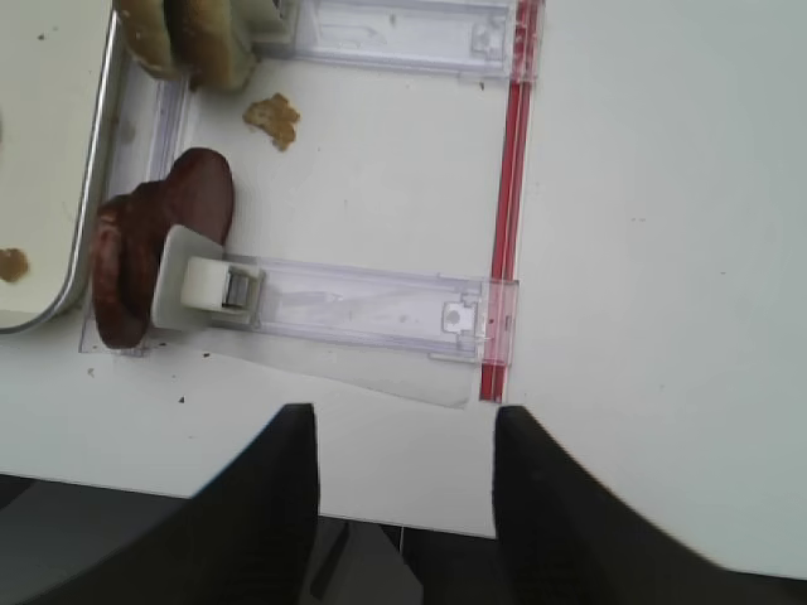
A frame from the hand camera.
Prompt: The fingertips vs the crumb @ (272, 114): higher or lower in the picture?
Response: Lower

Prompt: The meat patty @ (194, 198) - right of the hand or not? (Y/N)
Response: N

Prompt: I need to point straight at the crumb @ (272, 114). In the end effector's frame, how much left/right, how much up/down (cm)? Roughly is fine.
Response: Left 6 centimetres, up 4 centimetres

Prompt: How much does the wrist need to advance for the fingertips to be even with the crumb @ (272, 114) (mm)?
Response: About 202 millimetres

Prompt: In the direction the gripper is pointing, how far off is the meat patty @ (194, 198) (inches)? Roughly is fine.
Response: About 5 inches

